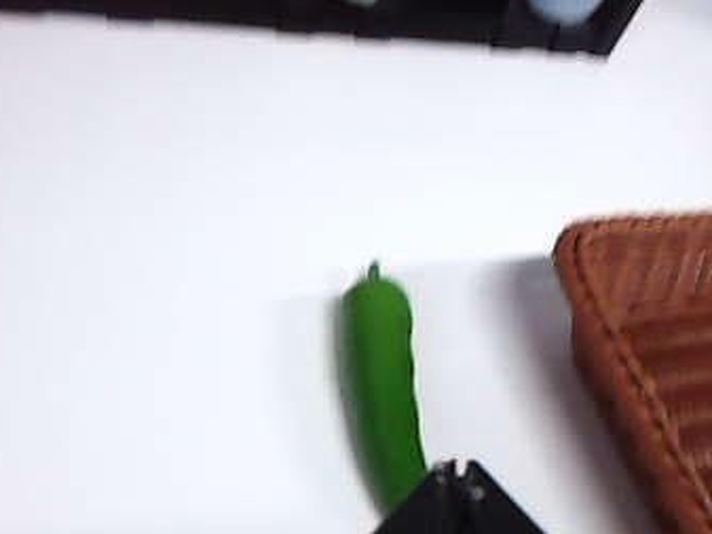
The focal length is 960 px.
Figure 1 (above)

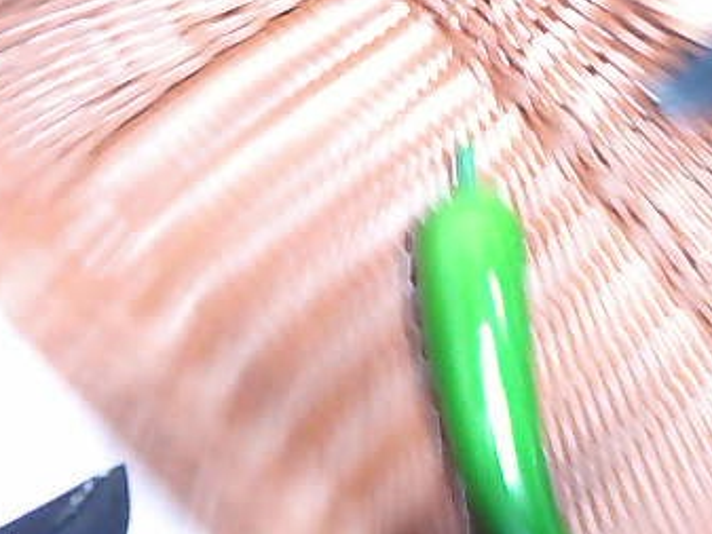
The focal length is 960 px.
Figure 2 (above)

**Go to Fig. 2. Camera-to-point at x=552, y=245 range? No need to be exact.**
approx. 32 centimeters

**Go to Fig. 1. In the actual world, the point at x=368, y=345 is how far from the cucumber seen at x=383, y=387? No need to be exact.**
approx. 2 centimeters

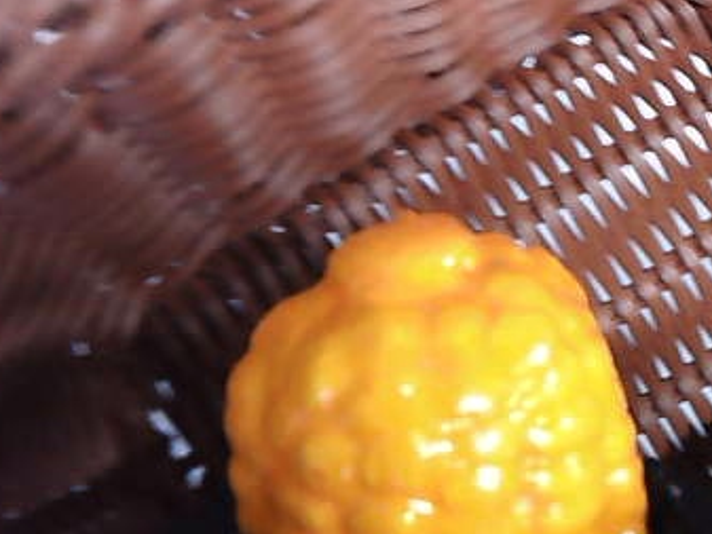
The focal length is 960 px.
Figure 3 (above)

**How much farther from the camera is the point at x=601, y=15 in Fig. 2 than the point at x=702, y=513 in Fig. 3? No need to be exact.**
19 centimeters

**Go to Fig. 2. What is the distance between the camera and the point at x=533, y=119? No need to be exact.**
approx. 33 centimeters

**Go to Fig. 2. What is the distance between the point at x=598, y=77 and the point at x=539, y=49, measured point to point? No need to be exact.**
approx. 2 centimeters

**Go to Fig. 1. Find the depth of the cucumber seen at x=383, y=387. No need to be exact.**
approx. 40 centimeters

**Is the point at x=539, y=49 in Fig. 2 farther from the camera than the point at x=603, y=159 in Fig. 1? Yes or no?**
no

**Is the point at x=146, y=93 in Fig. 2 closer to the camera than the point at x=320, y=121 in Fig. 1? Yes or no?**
yes

